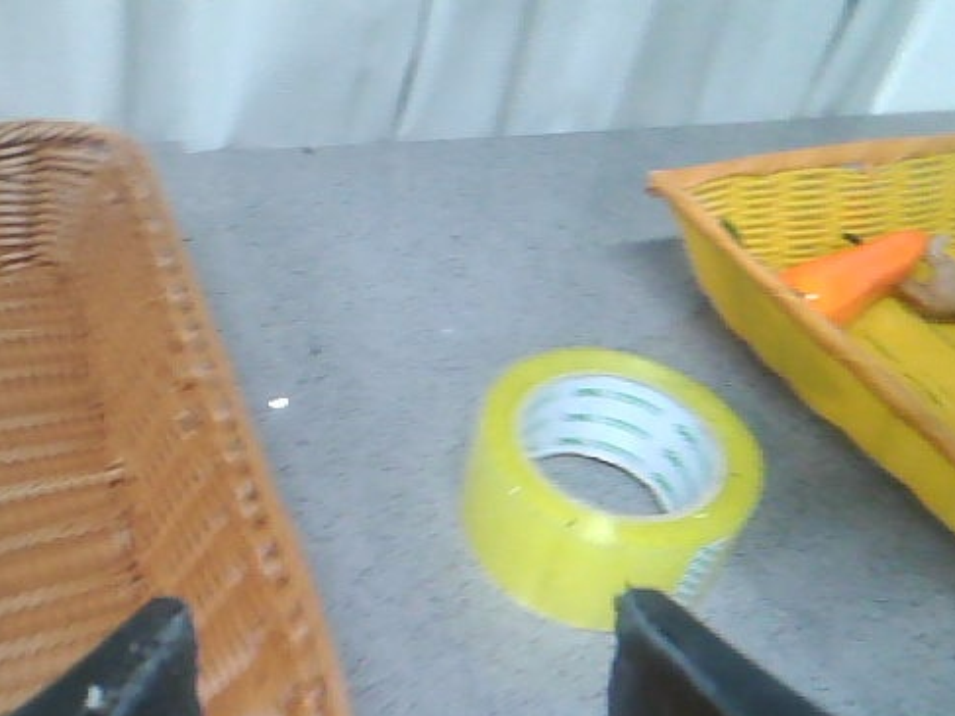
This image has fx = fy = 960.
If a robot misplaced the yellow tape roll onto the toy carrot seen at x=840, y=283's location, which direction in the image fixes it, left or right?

left

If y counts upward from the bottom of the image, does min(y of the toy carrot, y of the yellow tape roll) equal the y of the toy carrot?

no

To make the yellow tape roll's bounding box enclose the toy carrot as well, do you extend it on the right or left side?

right

